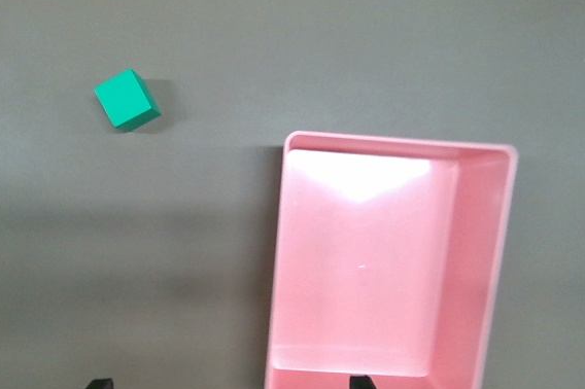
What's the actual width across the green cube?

55 mm

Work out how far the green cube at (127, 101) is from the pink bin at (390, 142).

292 mm

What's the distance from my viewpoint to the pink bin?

410 mm

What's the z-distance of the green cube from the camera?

448 mm

